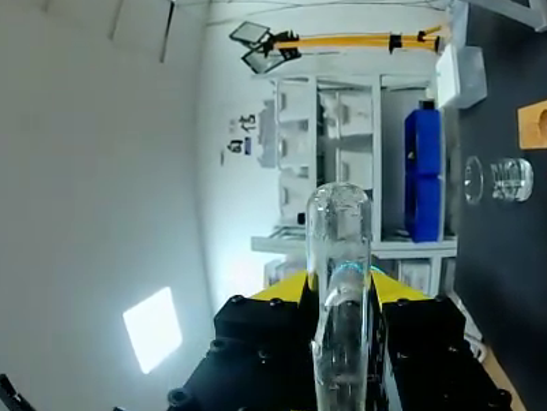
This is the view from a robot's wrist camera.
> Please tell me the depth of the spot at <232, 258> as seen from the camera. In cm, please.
Roughly 278.7 centimetres from the viewpoint.
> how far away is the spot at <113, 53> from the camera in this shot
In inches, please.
Roughly 63.2 inches from the viewpoint.
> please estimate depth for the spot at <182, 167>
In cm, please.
The spot at <182, 167> sits about 258.8 centimetres away.
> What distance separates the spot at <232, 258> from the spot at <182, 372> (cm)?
~133.6 centimetres
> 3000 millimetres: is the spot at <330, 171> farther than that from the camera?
no
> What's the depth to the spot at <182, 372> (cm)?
About 246.1 centimetres.
